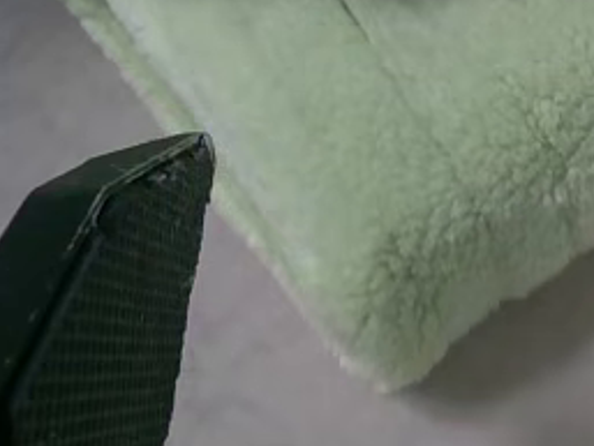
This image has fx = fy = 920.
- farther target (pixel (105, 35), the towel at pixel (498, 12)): pixel (105, 35)
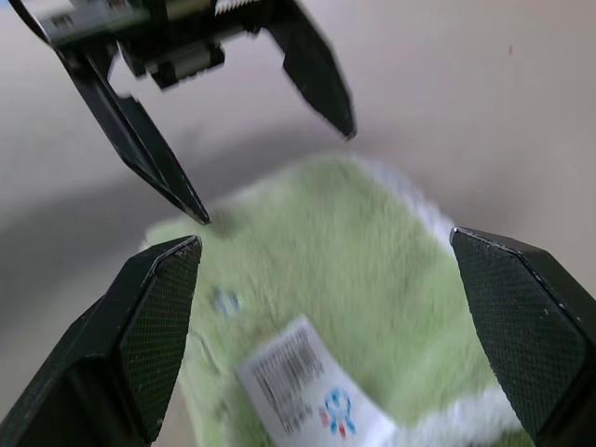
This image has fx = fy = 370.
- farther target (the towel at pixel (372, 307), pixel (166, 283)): towel at pixel (372, 307)
